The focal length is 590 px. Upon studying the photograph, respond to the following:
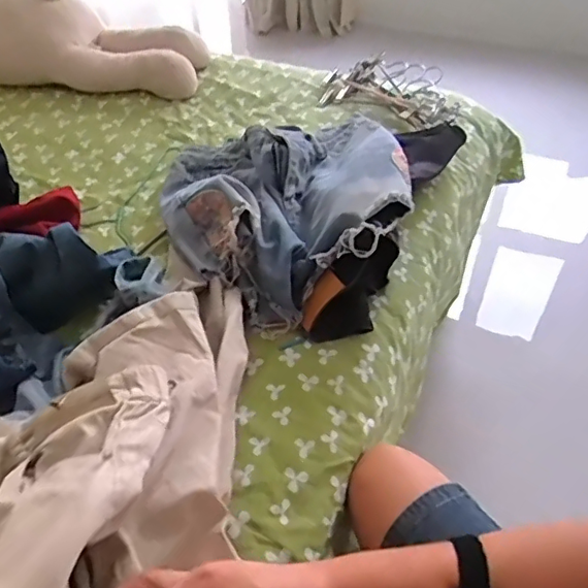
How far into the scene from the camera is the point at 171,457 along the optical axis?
556 mm

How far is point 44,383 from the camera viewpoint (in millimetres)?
725

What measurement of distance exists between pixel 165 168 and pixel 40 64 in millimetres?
471

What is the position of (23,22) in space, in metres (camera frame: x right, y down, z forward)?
(-0.569, -0.571, 1.243)

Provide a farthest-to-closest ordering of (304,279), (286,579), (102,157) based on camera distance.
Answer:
(102,157) > (304,279) > (286,579)

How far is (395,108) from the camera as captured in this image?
117.6 cm

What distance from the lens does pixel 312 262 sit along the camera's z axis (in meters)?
0.76

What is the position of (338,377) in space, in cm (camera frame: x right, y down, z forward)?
(5.7, 10.5, 74.5)

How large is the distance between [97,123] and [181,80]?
0.20 metres

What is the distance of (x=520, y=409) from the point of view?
72.76 inches

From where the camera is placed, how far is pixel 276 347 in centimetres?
78.4

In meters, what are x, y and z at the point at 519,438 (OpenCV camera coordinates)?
(0.709, 0.456, 1.859)

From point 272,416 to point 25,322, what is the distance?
0.37 m

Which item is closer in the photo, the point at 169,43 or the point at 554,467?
the point at 169,43

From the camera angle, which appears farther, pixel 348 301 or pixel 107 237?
pixel 107 237

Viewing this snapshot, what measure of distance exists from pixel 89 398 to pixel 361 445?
1.111 feet

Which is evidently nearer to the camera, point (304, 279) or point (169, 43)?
point (304, 279)

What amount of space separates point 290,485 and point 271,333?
220 mm

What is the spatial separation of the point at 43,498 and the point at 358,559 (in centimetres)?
22.8

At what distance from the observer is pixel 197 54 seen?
4.376 ft

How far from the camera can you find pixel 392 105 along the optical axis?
1.18 m

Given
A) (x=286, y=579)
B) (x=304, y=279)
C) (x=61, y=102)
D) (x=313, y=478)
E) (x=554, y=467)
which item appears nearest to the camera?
(x=286, y=579)

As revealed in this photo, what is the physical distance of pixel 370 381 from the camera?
0.76m
